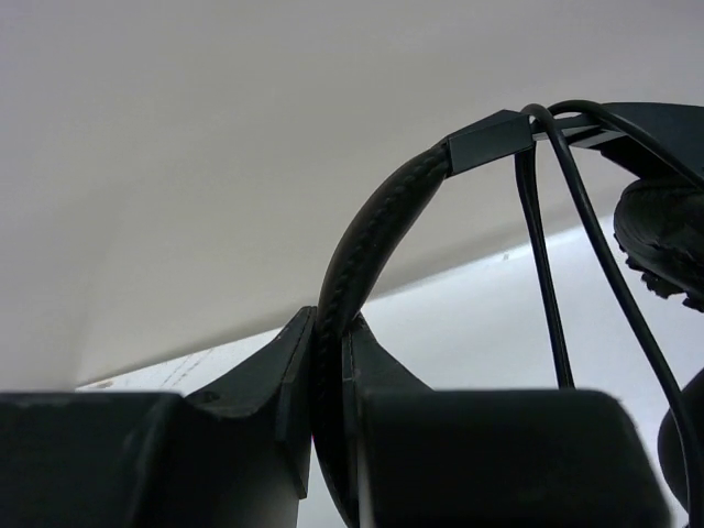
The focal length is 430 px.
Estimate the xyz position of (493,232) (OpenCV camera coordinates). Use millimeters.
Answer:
(174, -47, 539)

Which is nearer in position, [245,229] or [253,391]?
[253,391]

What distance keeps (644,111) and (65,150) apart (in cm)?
40.5

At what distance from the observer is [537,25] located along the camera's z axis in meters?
0.339

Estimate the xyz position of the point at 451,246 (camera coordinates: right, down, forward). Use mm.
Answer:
(123, -30, 547)

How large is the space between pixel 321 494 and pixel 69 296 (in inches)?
14.48

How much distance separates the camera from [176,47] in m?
0.308

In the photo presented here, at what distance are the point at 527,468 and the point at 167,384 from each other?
656 millimetres

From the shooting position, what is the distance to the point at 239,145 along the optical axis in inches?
14.96

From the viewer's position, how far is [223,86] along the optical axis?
13.21 inches

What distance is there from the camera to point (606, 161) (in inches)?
18.81

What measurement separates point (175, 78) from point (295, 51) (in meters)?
0.094

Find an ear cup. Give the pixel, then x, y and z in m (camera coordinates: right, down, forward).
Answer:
[660, 237], at (0.091, -0.010, 0.126)

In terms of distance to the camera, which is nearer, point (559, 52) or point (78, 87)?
point (78, 87)

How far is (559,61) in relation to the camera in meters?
0.366

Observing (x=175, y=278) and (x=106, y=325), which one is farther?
(x=106, y=325)

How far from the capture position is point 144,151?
0.369m

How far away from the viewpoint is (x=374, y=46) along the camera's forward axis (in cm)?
33.1

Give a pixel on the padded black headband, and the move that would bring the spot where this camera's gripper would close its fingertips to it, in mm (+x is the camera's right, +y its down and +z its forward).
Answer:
[380, 237], offset (12, -25, -36)
